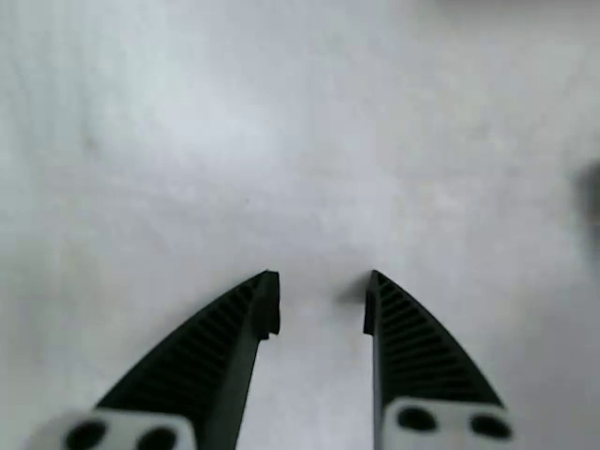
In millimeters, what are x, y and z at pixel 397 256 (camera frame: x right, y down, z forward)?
(28, 9, 121)

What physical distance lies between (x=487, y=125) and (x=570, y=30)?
0.031m

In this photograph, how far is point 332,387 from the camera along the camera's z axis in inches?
5.10

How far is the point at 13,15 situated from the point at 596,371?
0.194m

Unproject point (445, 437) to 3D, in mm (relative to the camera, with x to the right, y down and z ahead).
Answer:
(23, 34, 68)

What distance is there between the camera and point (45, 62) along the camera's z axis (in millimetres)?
117

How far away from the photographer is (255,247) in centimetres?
12.3

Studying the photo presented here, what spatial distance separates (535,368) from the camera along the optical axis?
12.5 centimetres

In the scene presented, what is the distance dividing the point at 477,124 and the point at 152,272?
10.1 cm

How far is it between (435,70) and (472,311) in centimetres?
6.8

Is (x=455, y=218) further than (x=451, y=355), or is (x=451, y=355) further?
(x=455, y=218)

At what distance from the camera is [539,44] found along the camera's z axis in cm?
10.9

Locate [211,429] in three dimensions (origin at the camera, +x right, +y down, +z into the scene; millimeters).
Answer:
(-16, 37, 77)

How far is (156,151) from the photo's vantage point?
0.119 metres

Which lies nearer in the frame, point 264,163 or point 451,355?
point 451,355

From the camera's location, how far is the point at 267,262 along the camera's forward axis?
123 millimetres

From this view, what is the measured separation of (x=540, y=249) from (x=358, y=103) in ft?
0.213

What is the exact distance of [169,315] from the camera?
12.8cm

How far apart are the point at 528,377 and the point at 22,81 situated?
0.168 meters

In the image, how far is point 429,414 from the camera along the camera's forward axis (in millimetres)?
73

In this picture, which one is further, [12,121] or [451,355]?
[12,121]
